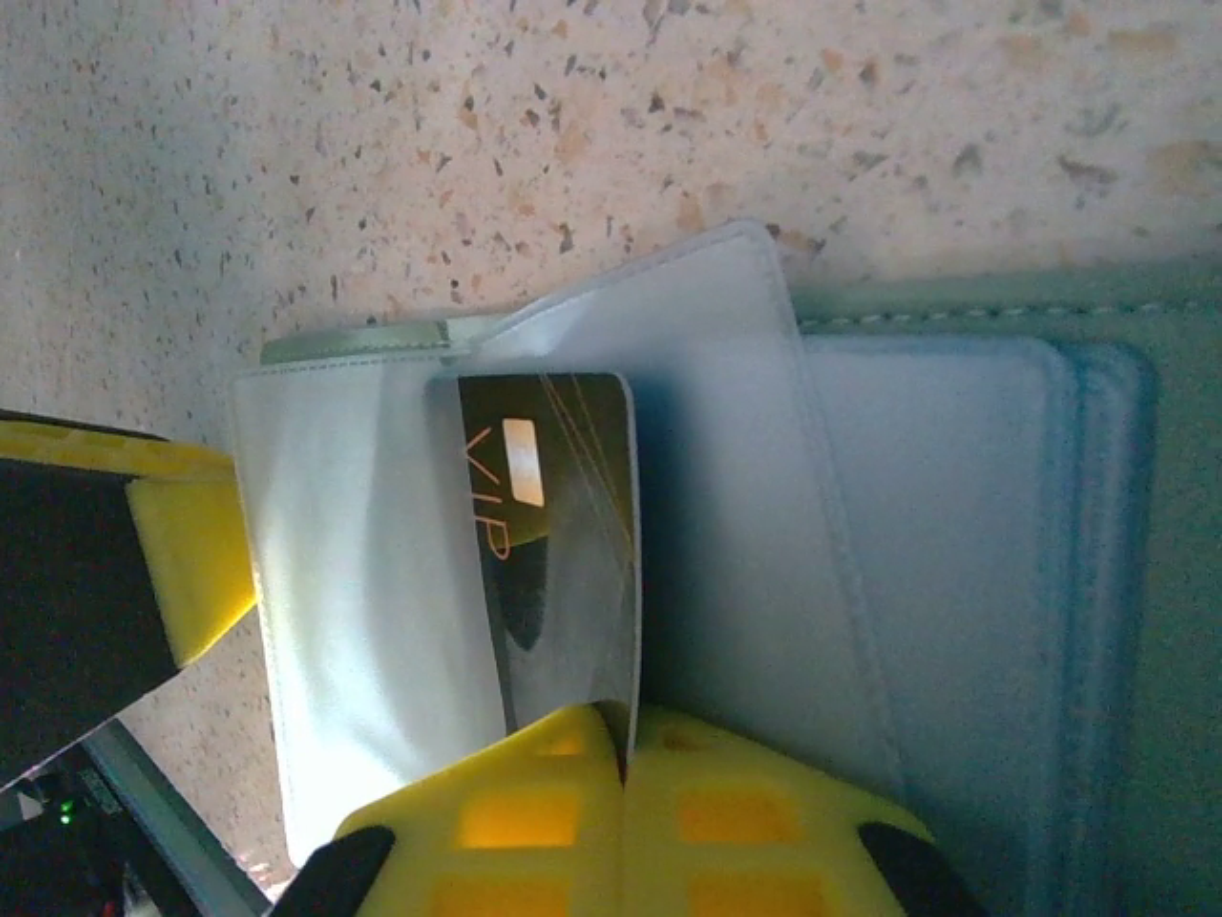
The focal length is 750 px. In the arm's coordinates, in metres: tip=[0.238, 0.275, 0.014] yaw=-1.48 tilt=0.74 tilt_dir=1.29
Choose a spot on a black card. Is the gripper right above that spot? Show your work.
Black card: pixel (548, 438)
Going straight down, the gripper lands at: (646, 729)
Offset right in the picture ≈ -0.013 m
Offset up in the picture ≈ 0.037 m
Picture right, in the arm's axes = (cos(yaw), sin(yaw)) = (cos(-1.48), sin(-1.48)) = (0.091, -0.996)
Picture up, in the arm's axes = (-sin(yaw), cos(yaw)) = (0.996, 0.091)
Move = offset right × picture right + offset up × picture up = -0.013 × (0.091, -0.996) + 0.037 × (0.996, 0.091) = (0.036, 0.016) m
New position = tip + move = (0.238, 0.275) + (0.036, 0.016) = (0.274, 0.291) m
Distance to move = √(0.036² + 0.016²) = 0.039 m
Lined up (within 0.02 m)? 0.039 ≥ 0.02, so no
